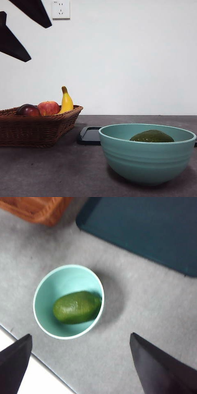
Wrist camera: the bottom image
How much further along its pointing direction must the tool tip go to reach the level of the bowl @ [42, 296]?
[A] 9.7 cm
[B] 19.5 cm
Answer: [B]
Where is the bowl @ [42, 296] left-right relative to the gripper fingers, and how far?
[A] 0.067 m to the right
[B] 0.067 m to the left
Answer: [B]
